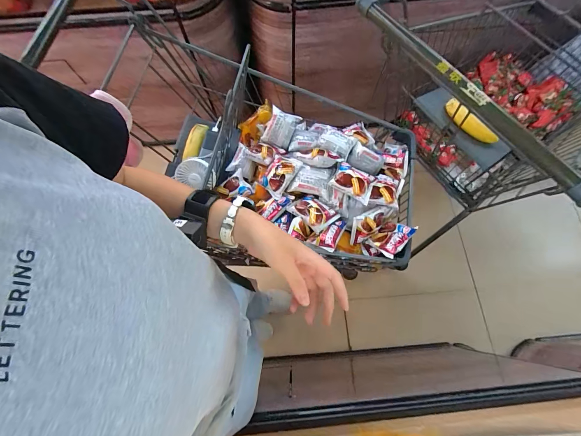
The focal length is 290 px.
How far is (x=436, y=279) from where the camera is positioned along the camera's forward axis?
130.5 centimetres

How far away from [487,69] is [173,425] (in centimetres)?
136.3

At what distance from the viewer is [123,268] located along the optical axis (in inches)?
8.32

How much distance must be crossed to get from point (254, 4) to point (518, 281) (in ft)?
5.17

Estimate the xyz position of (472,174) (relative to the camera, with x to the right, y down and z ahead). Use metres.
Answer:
(0.581, -0.138, 0.913)

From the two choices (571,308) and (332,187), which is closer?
(332,187)

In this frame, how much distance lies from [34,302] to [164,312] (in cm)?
8.6

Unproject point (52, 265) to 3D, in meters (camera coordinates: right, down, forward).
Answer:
(-0.145, 0.029, 0.175)

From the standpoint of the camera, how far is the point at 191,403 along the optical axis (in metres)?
0.23

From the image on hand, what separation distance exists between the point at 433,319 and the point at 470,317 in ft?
0.53

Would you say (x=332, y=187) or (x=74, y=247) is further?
(x=332, y=187)

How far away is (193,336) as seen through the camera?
10.11 inches

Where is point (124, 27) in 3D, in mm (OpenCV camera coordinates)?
(-518, -594, 893)

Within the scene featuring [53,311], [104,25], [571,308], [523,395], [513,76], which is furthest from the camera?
[571,308]

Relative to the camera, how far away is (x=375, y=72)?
1.20 metres

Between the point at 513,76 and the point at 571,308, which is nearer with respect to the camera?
the point at 513,76

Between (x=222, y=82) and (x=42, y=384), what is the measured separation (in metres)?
0.77

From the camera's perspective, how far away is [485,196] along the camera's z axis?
0.92 meters

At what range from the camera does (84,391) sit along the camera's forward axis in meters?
0.16

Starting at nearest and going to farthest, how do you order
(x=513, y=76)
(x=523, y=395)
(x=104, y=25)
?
1. (x=523, y=395)
2. (x=104, y=25)
3. (x=513, y=76)

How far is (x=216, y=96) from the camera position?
0.81 metres

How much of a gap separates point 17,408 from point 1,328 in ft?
0.13

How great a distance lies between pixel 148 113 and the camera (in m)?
1.28
